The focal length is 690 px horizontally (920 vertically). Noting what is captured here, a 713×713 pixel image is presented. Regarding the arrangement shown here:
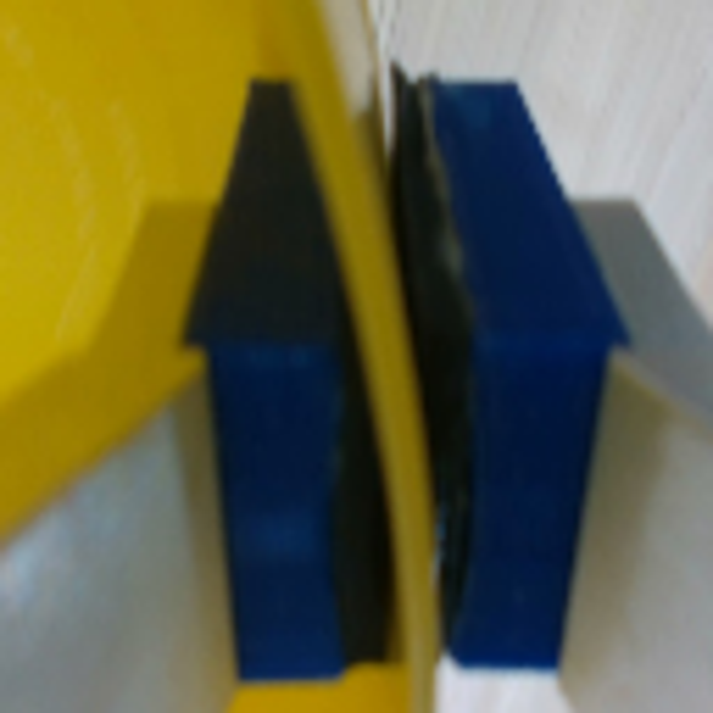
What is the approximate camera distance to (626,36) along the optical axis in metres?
0.312

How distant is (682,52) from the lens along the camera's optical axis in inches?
12.30

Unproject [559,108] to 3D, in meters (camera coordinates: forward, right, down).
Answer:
(0.326, 0.095, -0.087)

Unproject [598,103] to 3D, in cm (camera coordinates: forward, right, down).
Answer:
(32.3, 11.3, -8.8)

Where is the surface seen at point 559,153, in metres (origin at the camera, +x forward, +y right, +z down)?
(0.333, 0.097, -0.073)

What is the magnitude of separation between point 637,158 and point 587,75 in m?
0.040

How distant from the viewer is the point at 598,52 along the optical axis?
0.315m

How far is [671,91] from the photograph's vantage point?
319 millimetres

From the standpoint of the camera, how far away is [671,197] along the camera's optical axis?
33.6 centimetres

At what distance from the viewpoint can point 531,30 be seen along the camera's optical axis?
0.315 m

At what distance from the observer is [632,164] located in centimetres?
33.2

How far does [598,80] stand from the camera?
320 millimetres

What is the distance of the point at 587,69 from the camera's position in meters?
0.319

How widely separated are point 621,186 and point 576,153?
0.026 meters
